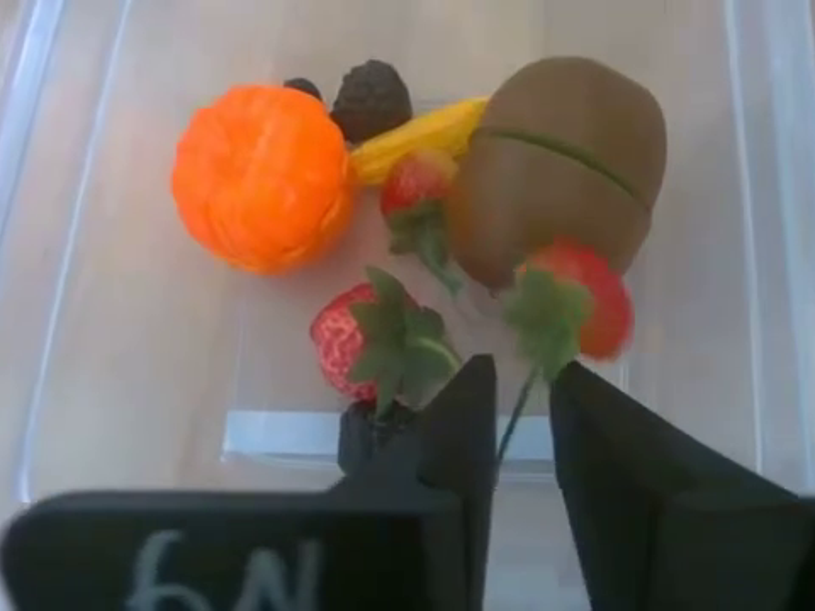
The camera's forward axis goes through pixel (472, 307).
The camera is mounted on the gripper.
[request] the fingertips are the origin. camera axes are x right, y down, z forward. where is the brown kiwi, in m?
[reply] (0.010, -0.048, 0.015)
[request] What move, in m along the camera axes (x right, y down, z forward), would bring the gripper's fingertips exactly to the dark berry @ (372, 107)?
[reply] (-0.039, -0.076, 0.050)
